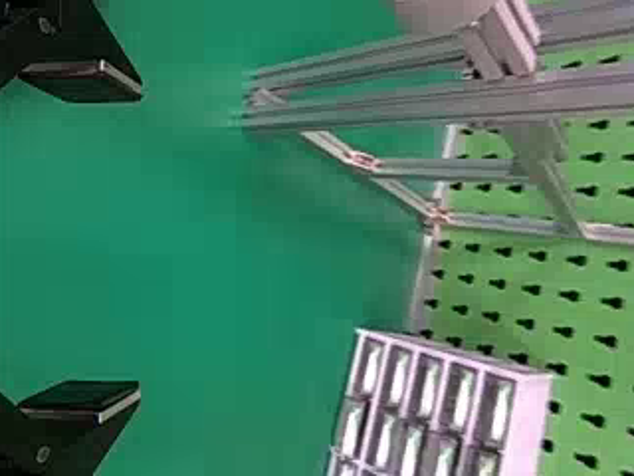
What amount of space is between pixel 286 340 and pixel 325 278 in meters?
0.090

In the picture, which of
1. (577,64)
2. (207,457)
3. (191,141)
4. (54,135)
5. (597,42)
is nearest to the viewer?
(597,42)

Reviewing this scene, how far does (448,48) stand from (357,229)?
0.320 meters

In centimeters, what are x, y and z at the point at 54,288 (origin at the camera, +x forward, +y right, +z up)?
(31.5, -18.8, -3.6)

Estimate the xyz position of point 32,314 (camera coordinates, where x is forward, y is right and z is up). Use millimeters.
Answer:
(307, -198, -53)

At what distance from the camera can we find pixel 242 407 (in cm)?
45.7

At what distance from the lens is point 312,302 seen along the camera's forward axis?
1.705ft

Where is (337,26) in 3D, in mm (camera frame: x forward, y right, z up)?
(501, 25, 248)

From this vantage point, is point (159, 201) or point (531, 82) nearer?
point (531, 82)

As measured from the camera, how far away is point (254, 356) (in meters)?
0.461

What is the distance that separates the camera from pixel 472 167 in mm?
437

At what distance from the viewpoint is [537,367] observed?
0.559 meters

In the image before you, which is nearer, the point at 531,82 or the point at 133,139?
the point at 531,82

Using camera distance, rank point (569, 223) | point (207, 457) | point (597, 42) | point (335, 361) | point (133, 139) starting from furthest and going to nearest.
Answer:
1. point (335, 361)
2. point (569, 223)
3. point (207, 457)
4. point (133, 139)
5. point (597, 42)

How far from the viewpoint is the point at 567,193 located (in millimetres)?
435

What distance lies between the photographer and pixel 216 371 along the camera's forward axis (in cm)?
42.7

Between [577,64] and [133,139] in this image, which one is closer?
[133,139]

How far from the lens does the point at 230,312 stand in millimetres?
434

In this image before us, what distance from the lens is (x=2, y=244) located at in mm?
290

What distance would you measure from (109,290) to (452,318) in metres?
0.492

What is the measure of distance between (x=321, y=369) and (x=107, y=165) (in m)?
0.351

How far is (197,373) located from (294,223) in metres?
0.186

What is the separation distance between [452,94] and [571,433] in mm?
481
